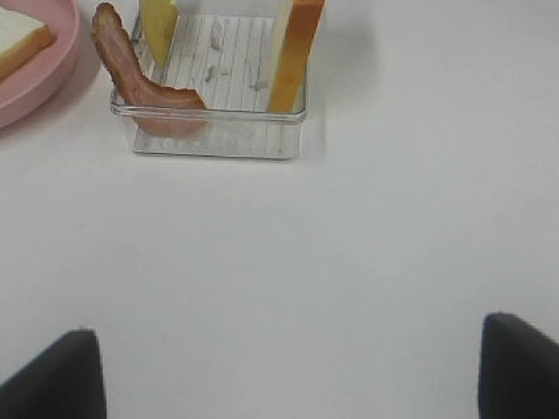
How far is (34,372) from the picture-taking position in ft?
0.325

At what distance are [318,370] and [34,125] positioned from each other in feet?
0.929

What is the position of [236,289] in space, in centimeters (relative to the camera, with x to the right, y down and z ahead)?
(-2.6, 4.9, 40.7)

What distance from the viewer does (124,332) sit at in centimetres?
38.8

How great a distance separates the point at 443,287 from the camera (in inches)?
16.12

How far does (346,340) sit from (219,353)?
7.4 cm

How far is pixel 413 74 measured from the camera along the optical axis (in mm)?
536

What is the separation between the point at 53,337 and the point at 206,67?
255 millimetres

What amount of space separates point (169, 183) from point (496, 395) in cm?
36.9

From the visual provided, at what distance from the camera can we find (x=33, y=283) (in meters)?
0.408

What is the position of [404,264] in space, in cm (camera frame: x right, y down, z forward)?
(7.9, 3.5, 42.0)

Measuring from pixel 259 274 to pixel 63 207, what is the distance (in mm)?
143

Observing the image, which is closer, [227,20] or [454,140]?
[454,140]

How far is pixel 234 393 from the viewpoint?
1.198ft

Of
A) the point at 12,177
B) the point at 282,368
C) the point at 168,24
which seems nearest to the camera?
the point at 282,368

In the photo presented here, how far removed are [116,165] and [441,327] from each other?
24.7 cm

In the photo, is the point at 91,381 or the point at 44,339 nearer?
the point at 91,381

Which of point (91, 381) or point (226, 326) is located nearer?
point (91, 381)

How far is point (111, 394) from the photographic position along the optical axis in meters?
0.365

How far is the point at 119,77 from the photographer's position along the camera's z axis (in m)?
0.443

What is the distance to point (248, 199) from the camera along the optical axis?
0.452 meters

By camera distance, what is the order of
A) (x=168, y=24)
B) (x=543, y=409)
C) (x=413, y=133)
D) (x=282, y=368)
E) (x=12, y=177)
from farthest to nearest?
(x=168, y=24) > (x=413, y=133) > (x=12, y=177) > (x=282, y=368) > (x=543, y=409)

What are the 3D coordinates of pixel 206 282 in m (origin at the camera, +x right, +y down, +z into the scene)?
(-0.045, 0.045, 0.409)
